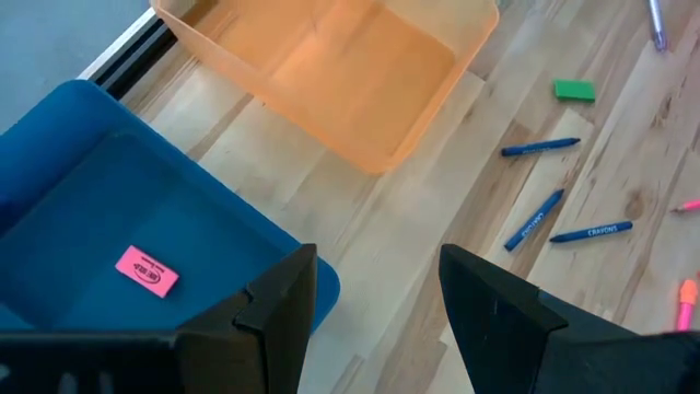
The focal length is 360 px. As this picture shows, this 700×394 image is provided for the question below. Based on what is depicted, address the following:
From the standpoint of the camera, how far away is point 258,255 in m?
0.308

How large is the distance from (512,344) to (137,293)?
308mm

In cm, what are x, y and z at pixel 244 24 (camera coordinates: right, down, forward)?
(-10.9, -17.8, 35.7)

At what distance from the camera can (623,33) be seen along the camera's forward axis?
1.345 feet

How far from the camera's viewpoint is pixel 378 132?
1.137 ft

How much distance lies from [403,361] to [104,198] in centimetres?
29.3

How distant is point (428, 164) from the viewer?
34.6 centimetres

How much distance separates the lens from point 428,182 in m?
0.342

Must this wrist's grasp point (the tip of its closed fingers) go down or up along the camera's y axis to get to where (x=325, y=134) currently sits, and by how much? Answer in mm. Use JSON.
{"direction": "up", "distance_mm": 78}

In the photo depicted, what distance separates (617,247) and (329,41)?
0.356m

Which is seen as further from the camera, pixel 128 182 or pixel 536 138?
pixel 536 138

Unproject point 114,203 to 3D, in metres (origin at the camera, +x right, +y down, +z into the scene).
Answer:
(-0.206, 0.002, 0.304)

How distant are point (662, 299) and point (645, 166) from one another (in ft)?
0.446

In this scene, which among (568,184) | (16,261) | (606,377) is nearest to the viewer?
(606,377)

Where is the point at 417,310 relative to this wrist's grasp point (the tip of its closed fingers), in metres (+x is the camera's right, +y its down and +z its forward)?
(0.047, 0.078, 0.203)

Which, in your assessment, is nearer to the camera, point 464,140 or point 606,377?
point 606,377

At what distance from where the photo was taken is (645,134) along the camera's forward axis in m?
0.382

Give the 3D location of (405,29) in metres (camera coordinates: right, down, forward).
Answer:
(0.056, -0.183, 0.377)

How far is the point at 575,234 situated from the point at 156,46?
0.440 meters

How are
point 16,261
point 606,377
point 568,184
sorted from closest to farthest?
1. point 606,377
2. point 16,261
3. point 568,184

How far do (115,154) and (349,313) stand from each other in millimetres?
250

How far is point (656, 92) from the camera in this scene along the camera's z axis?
0.396 meters

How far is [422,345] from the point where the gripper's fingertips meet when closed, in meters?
0.230

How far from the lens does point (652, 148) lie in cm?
37.9

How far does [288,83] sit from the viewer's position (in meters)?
0.348

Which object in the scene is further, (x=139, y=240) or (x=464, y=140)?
(x=464, y=140)

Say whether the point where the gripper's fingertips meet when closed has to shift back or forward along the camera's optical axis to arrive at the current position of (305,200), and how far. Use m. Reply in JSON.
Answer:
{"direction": "forward", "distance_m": 0.215}
